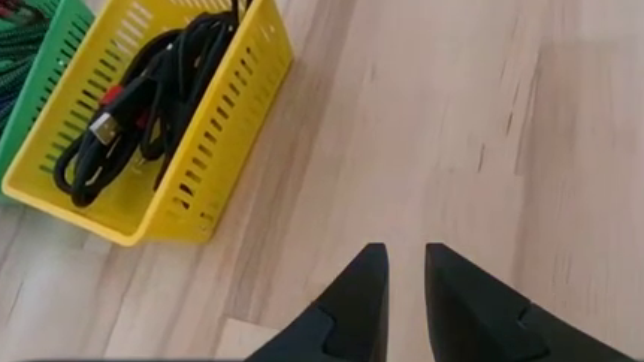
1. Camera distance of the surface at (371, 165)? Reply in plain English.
Its depth is about 24.9 cm.
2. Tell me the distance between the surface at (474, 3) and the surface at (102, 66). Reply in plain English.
21.9 cm or so.
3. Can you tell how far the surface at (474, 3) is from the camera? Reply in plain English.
Around 26.0 cm.
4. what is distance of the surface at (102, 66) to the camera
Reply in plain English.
It's about 30.0 cm away.
